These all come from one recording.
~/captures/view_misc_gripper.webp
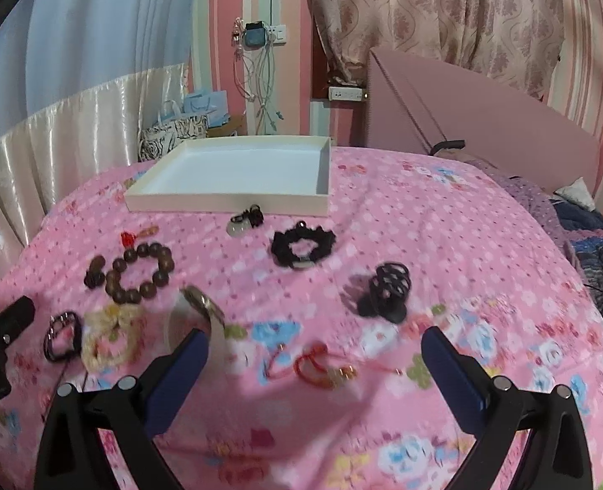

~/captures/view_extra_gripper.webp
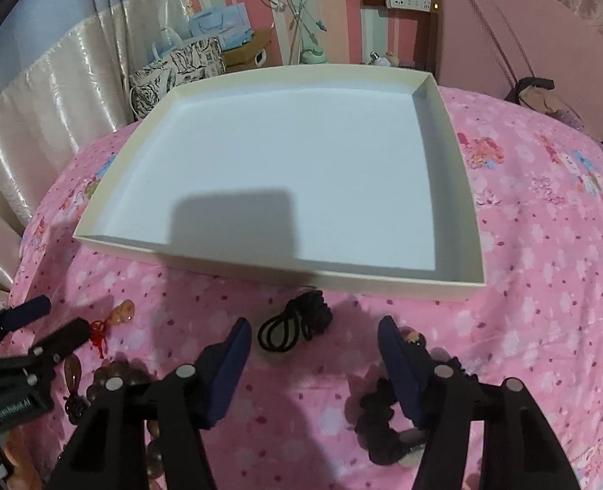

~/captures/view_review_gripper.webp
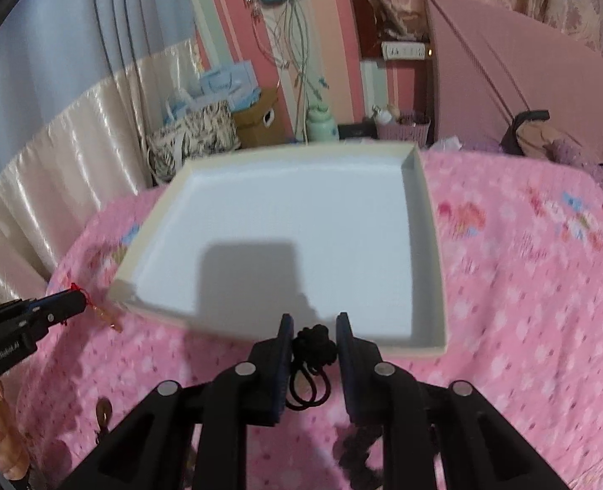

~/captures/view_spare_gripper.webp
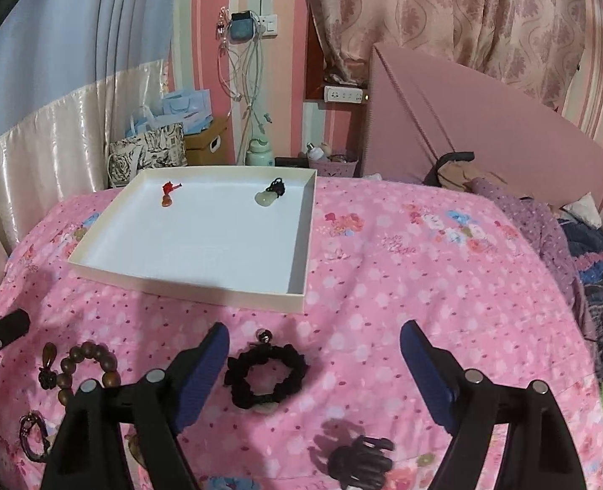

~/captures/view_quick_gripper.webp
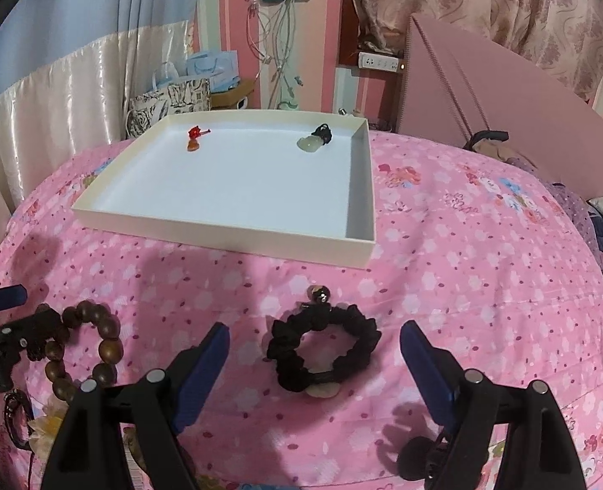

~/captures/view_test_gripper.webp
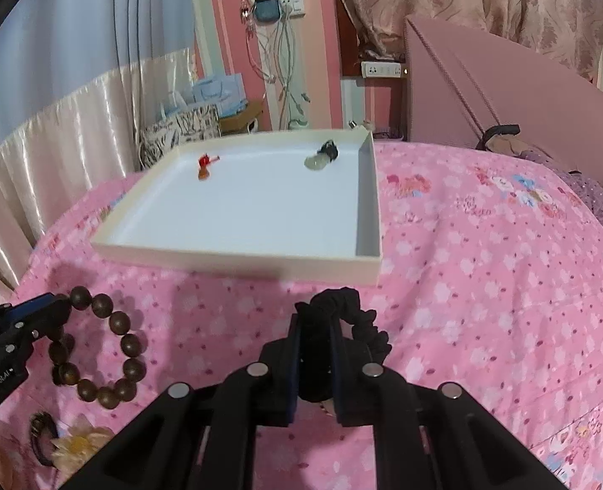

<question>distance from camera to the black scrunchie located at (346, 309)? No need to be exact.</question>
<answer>119 millimeters</answer>
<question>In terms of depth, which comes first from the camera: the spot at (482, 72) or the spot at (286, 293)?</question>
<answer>the spot at (286, 293)</answer>
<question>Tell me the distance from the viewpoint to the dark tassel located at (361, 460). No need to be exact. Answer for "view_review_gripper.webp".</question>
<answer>122 millimeters</answer>
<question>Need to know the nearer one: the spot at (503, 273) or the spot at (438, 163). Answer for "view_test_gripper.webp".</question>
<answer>the spot at (503, 273)</answer>
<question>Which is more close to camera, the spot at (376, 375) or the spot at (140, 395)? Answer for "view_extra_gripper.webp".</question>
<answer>the spot at (140, 395)</answer>
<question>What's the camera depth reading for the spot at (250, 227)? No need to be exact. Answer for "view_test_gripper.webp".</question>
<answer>267 millimeters</answer>
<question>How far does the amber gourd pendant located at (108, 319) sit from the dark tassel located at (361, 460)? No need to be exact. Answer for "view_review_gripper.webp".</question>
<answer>302 millimeters</answer>
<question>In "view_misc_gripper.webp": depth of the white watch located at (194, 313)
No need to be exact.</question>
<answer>225 millimeters</answer>
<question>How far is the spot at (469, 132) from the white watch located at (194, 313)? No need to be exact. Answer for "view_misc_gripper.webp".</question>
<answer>1287 millimeters</answer>
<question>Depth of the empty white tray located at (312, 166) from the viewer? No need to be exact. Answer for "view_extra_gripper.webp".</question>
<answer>207 millimeters</answer>
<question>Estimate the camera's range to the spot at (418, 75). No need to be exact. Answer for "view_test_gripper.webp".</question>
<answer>665 millimeters</answer>
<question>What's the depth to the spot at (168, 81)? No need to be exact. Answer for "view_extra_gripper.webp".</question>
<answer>447 millimeters</answer>
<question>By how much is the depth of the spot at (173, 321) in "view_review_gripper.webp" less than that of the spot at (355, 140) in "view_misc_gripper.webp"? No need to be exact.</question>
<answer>956 millimeters</answer>
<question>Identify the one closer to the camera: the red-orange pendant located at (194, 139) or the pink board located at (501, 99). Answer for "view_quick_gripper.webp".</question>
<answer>the red-orange pendant</answer>
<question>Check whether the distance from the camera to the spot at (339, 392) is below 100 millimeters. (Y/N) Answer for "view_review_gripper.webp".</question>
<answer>N</answer>
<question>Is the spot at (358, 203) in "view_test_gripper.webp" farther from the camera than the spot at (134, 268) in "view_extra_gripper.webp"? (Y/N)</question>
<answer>Y</answer>
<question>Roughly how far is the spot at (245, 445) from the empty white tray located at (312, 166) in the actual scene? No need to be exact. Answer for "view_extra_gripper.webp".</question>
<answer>208 millimeters</answer>
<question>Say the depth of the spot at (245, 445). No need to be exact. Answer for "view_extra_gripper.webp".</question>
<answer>117 millimeters</answer>
